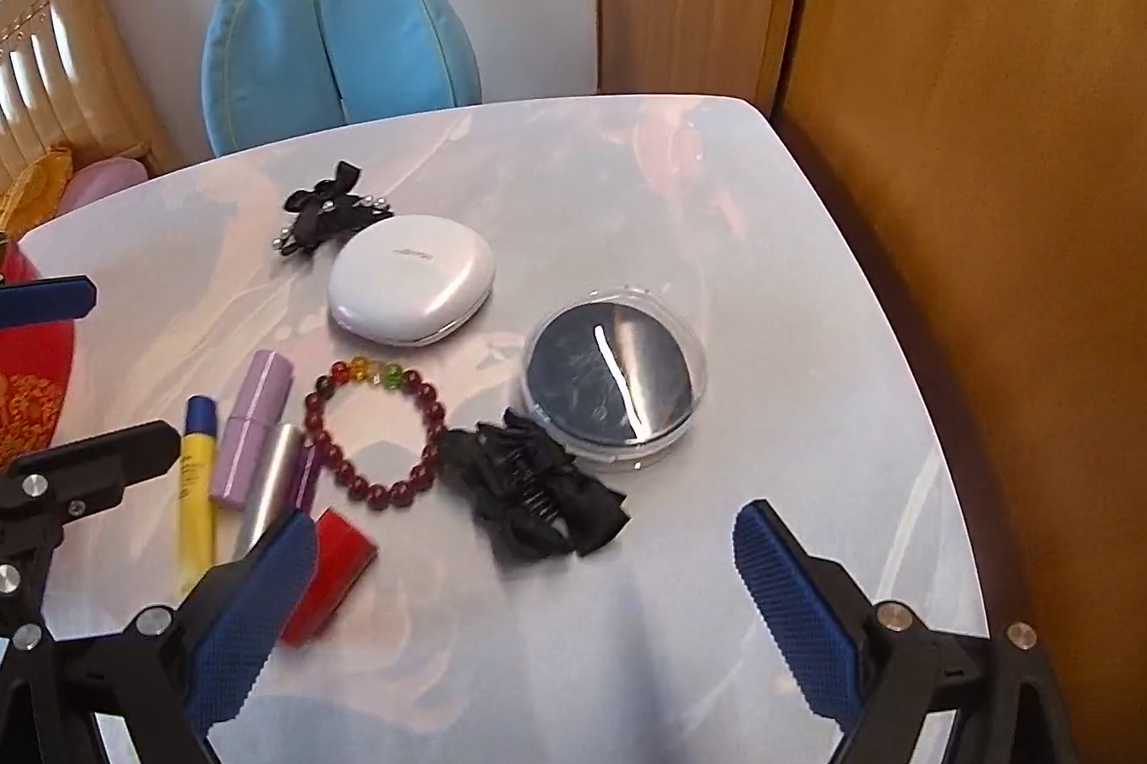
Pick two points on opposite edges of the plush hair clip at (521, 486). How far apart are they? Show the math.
Physical size ≈ 7.1 cm
Edges: (452, 430), (597, 548)
Size in the image = sqrt((597 - 452)^2 + (548 - 430)^2) = 187 px
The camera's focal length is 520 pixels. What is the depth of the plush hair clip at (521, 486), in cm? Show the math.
Distance = focal length * physical size / size in the image = 520 * 7.1 / 187 = 19.7 cm
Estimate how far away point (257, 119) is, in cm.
66.6
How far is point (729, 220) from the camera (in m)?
0.280
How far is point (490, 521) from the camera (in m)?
0.194
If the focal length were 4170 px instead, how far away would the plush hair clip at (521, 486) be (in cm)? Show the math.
Distance = focal length * physical size / size in the image = 4170 * 7.1 / 187 = 158.3 cm
